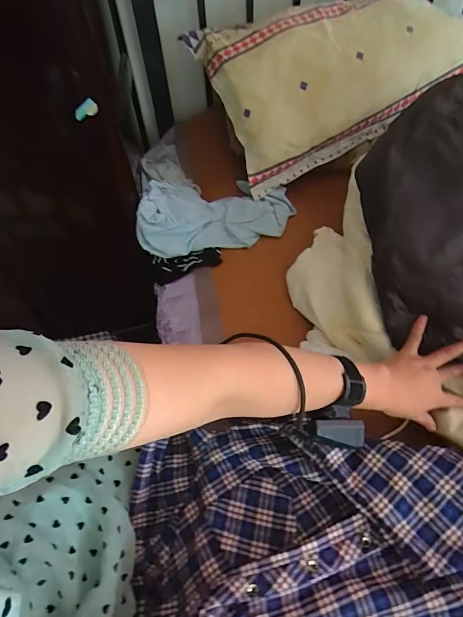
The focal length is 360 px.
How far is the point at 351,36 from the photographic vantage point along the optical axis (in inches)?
33.96

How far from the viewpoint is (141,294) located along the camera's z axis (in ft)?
4.030

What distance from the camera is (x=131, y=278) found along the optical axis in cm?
118.4

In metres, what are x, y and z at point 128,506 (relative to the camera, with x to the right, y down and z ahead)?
(-0.152, 0.291, 0.529)

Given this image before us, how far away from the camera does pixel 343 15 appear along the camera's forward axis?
92.8cm

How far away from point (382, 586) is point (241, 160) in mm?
1083

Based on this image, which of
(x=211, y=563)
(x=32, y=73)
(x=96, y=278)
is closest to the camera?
(x=211, y=563)

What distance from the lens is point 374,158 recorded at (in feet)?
2.040

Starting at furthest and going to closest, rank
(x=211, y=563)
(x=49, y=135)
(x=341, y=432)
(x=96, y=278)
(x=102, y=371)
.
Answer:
(x=96, y=278) → (x=49, y=135) → (x=211, y=563) → (x=341, y=432) → (x=102, y=371)

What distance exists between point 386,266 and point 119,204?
0.706 m

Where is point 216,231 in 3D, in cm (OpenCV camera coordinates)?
(-3.4, -17.5, 81.8)

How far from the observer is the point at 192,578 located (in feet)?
1.479

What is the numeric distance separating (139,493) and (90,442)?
0.346 metres

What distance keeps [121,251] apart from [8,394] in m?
0.955

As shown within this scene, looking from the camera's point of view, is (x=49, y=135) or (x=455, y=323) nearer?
(x=455, y=323)

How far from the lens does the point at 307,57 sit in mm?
839

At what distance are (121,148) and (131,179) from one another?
0.095 m

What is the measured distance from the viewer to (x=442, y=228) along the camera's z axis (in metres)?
0.501

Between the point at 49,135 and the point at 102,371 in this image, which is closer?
the point at 102,371

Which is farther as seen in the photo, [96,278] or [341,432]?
[96,278]

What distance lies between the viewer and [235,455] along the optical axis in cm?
52.4

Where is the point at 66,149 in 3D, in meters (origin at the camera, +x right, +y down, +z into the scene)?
(-0.396, -0.381, 0.860)

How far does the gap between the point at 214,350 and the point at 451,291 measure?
33.0cm
